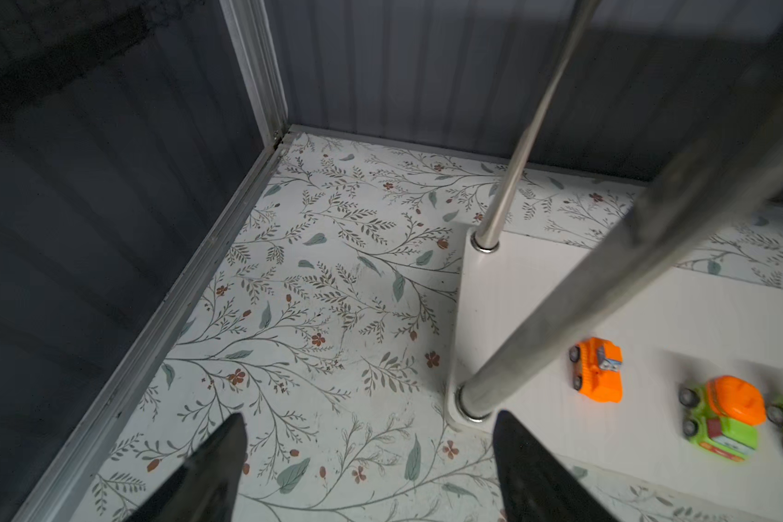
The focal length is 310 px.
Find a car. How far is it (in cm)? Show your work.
Position in the image: (725, 404)
Edges: (707, 450), (732, 376)
Apparent span = √((732 − 707)² + (450 − 376)²) = 78 px
Physical span ≈ 5.4 cm
Depth = focal length × physical span ÷ apparent span = 310 × 5.4 ÷ 78 = 21.5 cm
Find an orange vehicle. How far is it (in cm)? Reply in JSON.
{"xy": [596, 358], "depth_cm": 24.7}
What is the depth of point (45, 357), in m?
0.300
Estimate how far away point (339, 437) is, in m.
0.296
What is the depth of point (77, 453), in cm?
30.7
